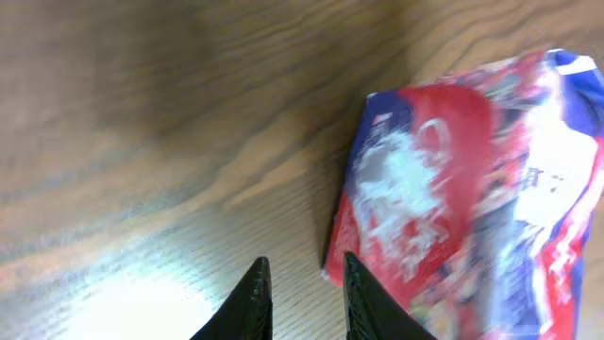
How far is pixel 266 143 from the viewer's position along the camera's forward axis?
193 mm

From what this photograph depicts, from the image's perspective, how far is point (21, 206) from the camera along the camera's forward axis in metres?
0.15

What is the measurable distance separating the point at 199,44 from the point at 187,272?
0.434 feet

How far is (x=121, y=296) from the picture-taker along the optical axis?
16.7cm

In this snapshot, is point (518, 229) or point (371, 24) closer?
point (518, 229)

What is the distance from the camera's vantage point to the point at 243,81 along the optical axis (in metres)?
0.18

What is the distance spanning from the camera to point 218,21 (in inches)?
6.98

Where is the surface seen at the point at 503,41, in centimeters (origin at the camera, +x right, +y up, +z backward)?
(18.1, 11.3, -26.8)

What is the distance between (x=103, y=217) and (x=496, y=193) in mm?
187

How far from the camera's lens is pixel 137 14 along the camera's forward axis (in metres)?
0.16

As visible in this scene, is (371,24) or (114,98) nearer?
(114,98)

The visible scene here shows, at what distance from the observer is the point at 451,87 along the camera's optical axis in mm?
144

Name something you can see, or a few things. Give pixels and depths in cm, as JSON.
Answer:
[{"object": "red-and-purple snack packet", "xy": [444, 179], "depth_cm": 13.8}, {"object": "table", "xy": [142, 113], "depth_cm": 16.6}]

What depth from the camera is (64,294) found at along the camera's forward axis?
15.7 cm

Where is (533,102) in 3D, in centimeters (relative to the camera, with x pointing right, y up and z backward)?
(8.6, 2.4, -11.1)

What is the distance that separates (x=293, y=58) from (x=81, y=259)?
0.17 meters

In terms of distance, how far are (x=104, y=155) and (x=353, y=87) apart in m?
0.16

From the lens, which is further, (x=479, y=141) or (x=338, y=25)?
(x=338, y=25)
